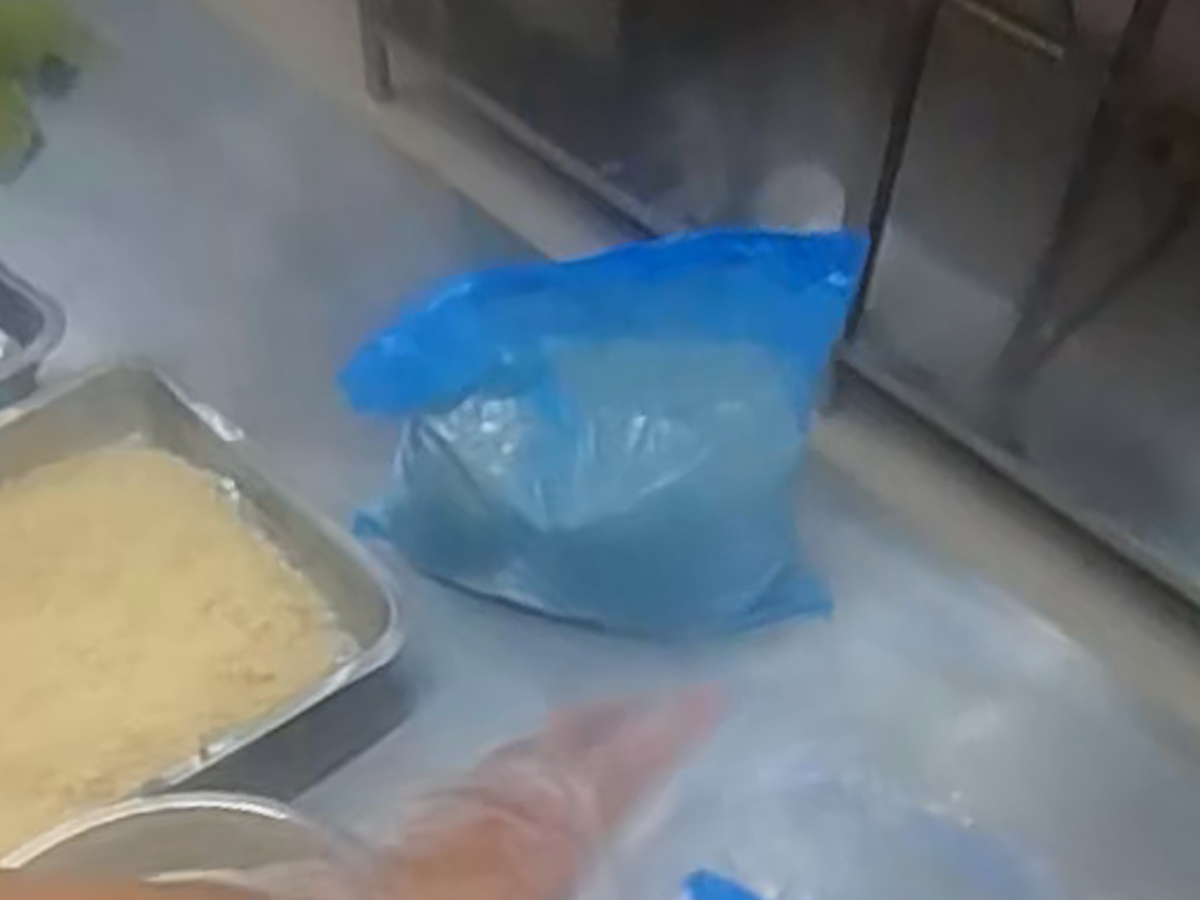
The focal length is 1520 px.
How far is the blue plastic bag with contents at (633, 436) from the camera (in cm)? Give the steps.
Opposite edges: (341, 376), (827, 376)
Real span ≈ 25.7 cm
Span in the image = 827 - 341 = 486 px
Depth = focal length · real span / span in the image = 1520 · 25.7 / 486 = 80.4 cm
